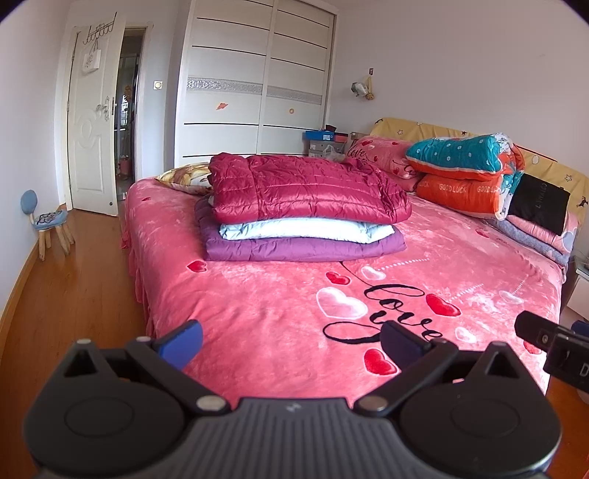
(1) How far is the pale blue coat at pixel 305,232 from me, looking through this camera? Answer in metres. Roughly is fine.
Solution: It's 0.57 metres away.
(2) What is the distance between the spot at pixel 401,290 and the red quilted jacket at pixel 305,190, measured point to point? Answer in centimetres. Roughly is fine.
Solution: Straight line: 28 centimetres.
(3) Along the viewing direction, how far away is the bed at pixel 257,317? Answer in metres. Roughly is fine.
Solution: It's about 0.40 metres away.
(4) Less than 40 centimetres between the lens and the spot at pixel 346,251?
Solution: nope
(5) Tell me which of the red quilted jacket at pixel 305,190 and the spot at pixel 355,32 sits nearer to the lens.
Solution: The red quilted jacket at pixel 305,190, by the look of it.
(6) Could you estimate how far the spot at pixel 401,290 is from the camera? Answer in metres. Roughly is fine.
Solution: Estimated at 0.52 metres.
